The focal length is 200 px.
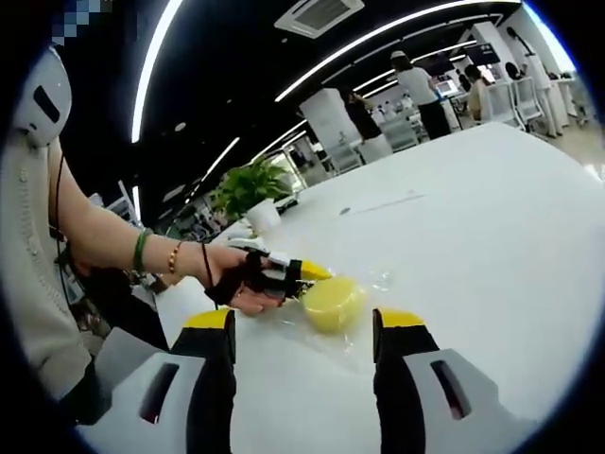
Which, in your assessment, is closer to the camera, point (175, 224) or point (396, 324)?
point (396, 324)

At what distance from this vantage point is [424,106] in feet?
6.161

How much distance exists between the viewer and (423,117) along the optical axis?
2.012 meters

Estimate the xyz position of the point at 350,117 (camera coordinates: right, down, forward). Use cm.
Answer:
(62.8, -144.1, 237.4)

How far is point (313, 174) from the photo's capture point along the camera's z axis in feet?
18.247

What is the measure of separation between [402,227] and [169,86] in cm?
319.5

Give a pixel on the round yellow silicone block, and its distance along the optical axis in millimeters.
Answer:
[332, 302], 228 millimeters

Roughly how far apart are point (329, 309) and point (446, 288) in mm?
145

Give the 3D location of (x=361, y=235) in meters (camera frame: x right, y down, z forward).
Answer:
(0.124, 0.023, 0.417)

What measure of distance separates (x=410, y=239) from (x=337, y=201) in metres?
0.445

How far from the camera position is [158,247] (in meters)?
0.251

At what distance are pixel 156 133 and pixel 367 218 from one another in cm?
385.9

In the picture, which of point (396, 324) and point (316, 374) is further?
point (316, 374)

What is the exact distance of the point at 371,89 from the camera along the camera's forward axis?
479.3cm

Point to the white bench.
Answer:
(492, 236)

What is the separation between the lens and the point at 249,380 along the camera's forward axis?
206 millimetres

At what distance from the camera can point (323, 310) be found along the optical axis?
22.3 centimetres

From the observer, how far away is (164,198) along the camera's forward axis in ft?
16.133

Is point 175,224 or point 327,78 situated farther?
point 175,224
